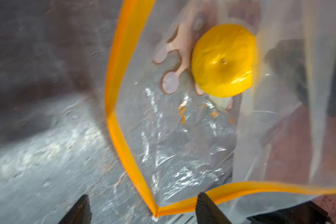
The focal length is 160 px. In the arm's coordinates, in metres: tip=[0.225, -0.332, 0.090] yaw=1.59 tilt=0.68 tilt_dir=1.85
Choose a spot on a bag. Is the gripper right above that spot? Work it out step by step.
Bag: pixel (177, 140)
Spot straight below the gripper: (92, 145)
Gap right in the image ≈ 0.120 m
Gap up in the image ≈ -0.034 m, ignoring height (the point only appears above the landing spot because of the viewpoint)
Image right, in the arm's axes = (cos(yaw), sin(yaw)) = (cos(1.59), sin(1.59)) = (-0.019, 1.000)
Image up, in the arm's axes = (-sin(yaw), cos(yaw)) = (-1.000, -0.019)
Move = gap right * image right + gap up * image up = 0.120 * (-0.019, 1.000) + (-0.034) * (-1.000, -0.019) = (0.032, 0.121) m
Target = tip + move = (0.225, -0.332) + (0.032, 0.121) = (0.257, -0.211) m
Distance to move = sqrt(0.032^2 + 0.121^2) = 0.125 m
Lined up (within 0.02 m)? 0.125 >= 0.02, so no
